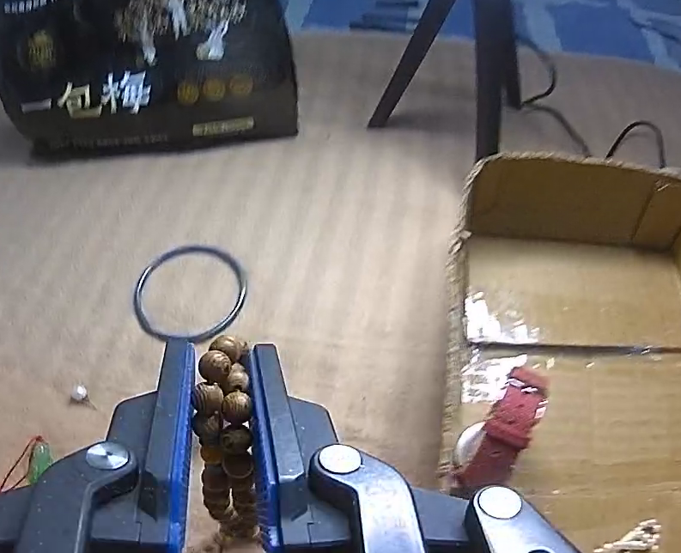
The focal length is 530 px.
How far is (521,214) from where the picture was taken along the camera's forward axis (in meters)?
0.316

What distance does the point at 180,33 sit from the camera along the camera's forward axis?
338mm

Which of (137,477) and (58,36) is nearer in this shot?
(137,477)

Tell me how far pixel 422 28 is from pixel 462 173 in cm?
10.7

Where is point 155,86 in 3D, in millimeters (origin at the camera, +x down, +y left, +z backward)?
(-140, 134, -354)

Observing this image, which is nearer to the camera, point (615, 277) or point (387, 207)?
point (615, 277)

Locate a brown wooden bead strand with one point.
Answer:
[227, 429]

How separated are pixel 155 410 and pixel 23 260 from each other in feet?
1.022

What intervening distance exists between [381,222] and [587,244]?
14.2 cm

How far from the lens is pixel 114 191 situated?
0.373m

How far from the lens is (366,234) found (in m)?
0.345

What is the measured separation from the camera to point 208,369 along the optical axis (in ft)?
0.390

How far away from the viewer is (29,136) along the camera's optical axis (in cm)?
37.3

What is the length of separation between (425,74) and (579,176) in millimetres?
207

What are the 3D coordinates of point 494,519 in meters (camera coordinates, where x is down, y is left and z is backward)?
(0.037, -0.026, -0.074)

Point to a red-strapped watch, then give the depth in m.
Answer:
(506, 425), 0.205 m

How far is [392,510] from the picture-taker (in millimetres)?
75

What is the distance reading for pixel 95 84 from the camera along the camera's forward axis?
0.348 m

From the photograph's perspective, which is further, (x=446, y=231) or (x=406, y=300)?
(x=446, y=231)
